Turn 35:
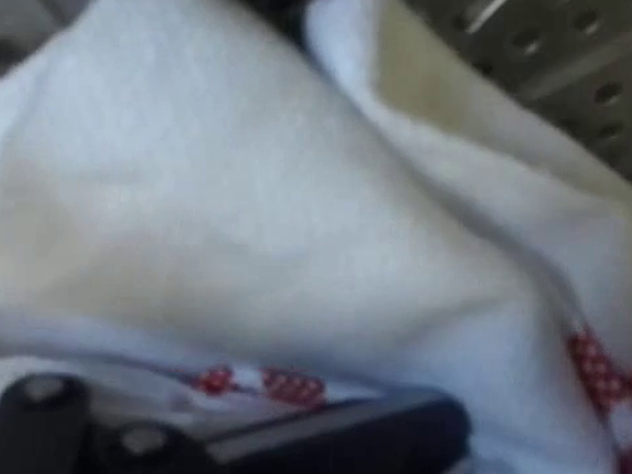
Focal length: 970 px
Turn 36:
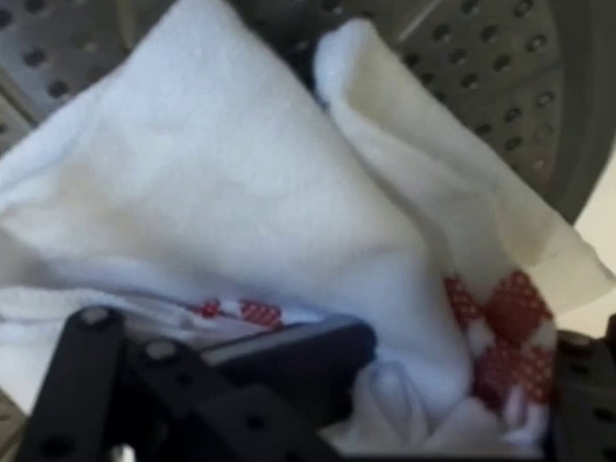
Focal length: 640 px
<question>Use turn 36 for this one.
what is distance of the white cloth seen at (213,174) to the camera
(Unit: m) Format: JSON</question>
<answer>{"result_m": 0.130}</answer>
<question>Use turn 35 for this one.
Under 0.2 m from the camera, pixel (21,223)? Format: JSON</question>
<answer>{"result": true}</answer>
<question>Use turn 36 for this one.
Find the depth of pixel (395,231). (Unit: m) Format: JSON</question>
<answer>{"result_m": 0.135}</answer>
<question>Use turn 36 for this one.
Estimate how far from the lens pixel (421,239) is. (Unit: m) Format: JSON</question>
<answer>{"result_m": 0.137}</answer>
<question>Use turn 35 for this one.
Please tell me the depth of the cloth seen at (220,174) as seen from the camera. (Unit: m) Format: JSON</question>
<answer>{"result_m": 0.130}</answer>
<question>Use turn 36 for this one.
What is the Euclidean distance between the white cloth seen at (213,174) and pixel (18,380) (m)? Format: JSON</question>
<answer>{"result_m": 0.062}</answer>
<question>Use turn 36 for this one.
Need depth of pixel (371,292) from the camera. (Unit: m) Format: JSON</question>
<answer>{"result_m": 0.136}</answer>
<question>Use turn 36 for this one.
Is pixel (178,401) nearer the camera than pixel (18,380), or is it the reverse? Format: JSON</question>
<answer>{"result": "pixel (178,401)"}</answer>
